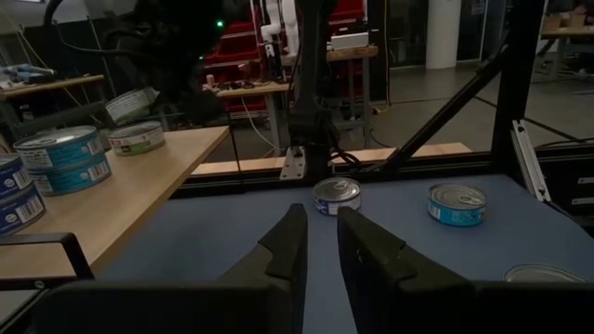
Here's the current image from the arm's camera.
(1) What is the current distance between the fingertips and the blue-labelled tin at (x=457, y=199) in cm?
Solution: approx. 42.4 cm
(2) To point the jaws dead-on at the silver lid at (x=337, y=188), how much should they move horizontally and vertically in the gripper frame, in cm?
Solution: 5.8 cm right, then 16.3 cm down
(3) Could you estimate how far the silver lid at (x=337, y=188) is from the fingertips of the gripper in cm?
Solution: approx. 44.0 cm
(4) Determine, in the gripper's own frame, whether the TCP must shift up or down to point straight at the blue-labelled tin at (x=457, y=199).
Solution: down
